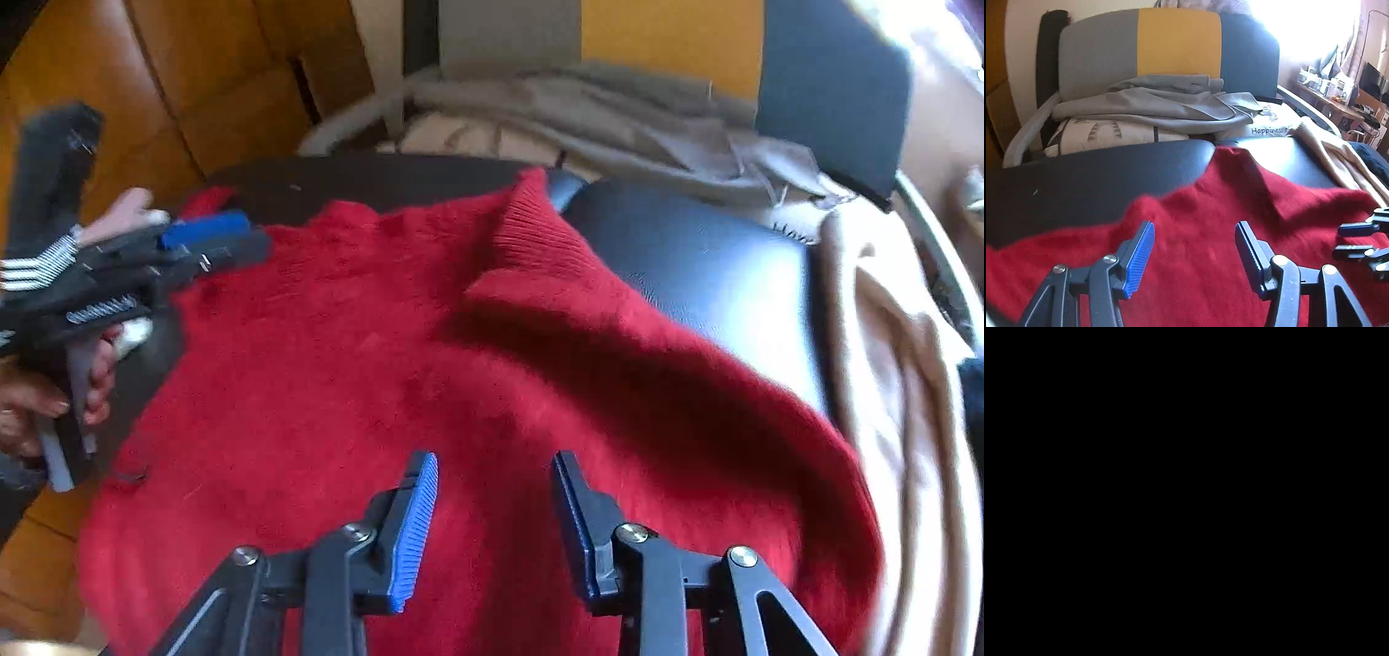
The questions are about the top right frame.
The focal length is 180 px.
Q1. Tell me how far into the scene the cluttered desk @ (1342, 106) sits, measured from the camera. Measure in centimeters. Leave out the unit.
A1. 91

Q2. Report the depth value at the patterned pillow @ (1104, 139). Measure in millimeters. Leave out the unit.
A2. 521

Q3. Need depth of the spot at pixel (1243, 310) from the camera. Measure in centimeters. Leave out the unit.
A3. 12

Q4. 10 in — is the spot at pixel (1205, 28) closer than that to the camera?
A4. no

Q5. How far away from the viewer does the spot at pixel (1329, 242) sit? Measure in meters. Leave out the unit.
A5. 0.16

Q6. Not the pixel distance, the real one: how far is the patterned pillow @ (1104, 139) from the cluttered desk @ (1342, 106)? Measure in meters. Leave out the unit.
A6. 1.49

